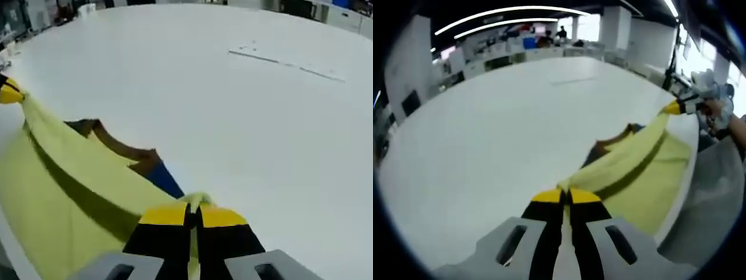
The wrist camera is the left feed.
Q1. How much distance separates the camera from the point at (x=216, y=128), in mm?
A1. 265 millimetres

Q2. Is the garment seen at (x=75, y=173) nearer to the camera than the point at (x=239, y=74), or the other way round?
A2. the garment seen at (x=75, y=173)

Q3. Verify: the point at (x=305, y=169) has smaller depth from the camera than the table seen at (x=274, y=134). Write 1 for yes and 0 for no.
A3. 1

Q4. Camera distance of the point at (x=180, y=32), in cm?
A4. 56.5 centimetres

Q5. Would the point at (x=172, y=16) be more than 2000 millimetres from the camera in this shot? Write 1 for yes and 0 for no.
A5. 0

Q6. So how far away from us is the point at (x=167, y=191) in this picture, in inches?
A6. 8.0 inches

